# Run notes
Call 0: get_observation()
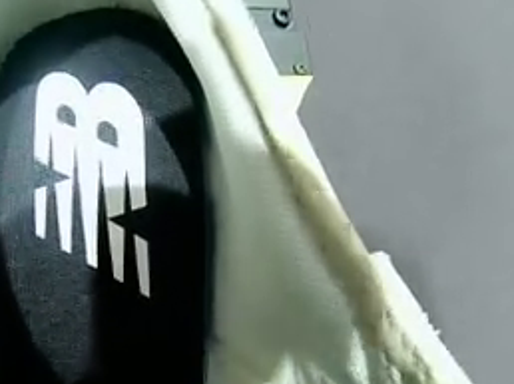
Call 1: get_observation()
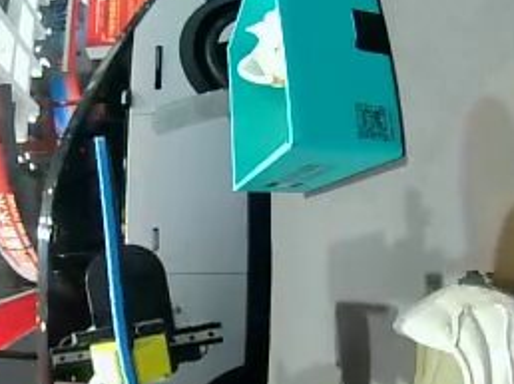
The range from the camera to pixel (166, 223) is 265.2 centimeters.
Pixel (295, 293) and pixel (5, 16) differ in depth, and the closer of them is pixel (295, 293).
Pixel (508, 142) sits 30.6 centimeters from the camera.
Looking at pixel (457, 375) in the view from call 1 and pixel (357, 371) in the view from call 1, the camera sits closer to pixel (457, 375) in the view from call 1.
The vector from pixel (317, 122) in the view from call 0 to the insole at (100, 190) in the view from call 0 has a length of 9.4 centimeters.
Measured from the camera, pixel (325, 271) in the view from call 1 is 70.9 centimeters away.
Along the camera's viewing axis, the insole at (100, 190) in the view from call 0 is 10.1 centimeters out.
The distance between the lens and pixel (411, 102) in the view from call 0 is 18.0 centimeters.
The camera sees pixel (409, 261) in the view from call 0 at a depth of 16.0 centimeters.
